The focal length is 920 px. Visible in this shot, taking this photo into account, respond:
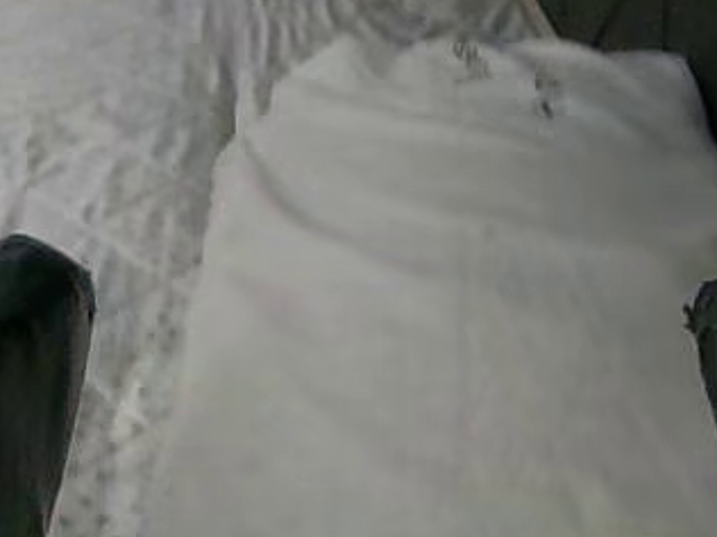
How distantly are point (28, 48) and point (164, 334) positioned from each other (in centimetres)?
51.8

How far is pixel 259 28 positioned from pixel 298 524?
761 mm

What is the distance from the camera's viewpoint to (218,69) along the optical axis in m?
0.939

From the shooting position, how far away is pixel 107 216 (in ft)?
2.469

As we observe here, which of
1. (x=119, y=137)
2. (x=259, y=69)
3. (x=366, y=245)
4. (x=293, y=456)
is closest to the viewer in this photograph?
(x=293, y=456)

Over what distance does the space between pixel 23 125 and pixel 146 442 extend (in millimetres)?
433

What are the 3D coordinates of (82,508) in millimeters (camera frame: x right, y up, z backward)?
(-160, -139, -531)

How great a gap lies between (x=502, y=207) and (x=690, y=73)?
0.809 ft

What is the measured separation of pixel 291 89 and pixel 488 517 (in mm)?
393

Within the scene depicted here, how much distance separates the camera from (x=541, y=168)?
471 mm

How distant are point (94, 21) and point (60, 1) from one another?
90 millimetres

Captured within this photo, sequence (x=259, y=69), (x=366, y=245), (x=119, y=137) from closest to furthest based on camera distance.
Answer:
1. (x=366, y=245)
2. (x=119, y=137)
3. (x=259, y=69)

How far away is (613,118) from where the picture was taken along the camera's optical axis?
51.3 centimetres

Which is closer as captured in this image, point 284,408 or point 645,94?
point 284,408

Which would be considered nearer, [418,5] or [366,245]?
[366,245]

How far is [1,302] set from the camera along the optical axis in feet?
0.270

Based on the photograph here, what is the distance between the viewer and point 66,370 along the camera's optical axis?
0.094m

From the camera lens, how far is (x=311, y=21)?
3.309ft

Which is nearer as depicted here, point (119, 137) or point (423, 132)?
point (423, 132)

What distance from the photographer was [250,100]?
2.909 ft

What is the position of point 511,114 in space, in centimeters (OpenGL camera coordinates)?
(8.5, 8.6, -51.8)

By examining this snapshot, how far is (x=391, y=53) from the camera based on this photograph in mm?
635

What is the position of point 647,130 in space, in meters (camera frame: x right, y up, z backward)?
(0.158, 0.076, -0.513)
